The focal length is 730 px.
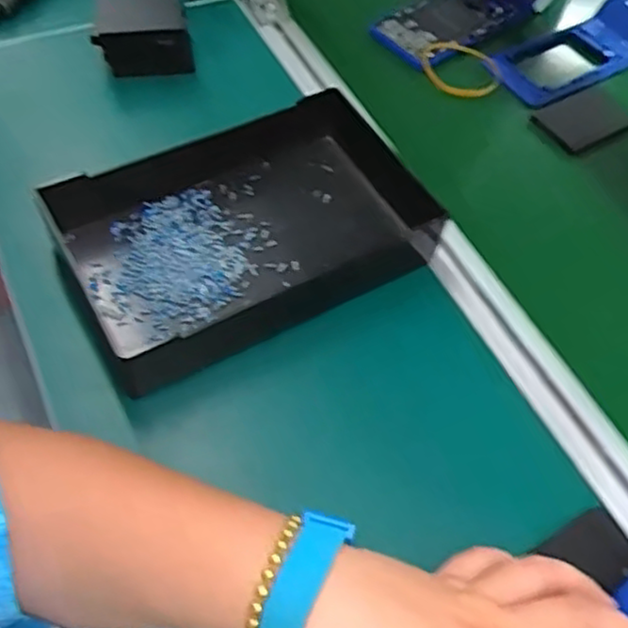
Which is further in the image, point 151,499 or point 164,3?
point 164,3

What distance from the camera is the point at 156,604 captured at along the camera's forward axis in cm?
35.6

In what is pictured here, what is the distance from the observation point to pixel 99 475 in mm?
379

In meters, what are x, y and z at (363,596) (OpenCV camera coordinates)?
(0.023, 0.128, 0.334)

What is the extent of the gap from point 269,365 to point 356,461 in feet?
0.29

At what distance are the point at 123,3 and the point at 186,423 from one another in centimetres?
39.7

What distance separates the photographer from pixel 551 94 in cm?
71.2

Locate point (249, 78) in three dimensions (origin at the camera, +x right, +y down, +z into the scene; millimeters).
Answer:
(-63, -227, 695)

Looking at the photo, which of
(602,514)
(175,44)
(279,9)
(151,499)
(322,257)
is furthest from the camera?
(279,9)

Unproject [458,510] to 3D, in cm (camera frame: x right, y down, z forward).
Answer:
(9.5, 12.9, 48.2)

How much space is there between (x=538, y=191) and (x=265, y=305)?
67.1 cm

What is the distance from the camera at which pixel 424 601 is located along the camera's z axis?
34.0 centimetres

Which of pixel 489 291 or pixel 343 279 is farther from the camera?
pixel 489 291

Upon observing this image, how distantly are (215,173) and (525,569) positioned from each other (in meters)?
0.36

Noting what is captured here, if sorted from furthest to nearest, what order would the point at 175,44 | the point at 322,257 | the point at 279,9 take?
1. the point at 279,9
2. the point at 175,44
3. the point at 322,257

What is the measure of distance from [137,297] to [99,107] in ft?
0.76

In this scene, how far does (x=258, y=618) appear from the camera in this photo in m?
0.32

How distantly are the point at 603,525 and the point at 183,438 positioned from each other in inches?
10.77

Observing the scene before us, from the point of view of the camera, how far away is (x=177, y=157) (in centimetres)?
54.3

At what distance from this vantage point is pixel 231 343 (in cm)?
47.7

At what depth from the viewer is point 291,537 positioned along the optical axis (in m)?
0.34

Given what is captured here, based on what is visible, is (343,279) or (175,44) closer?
(343,279)

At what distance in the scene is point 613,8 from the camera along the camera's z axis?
2.458 feet
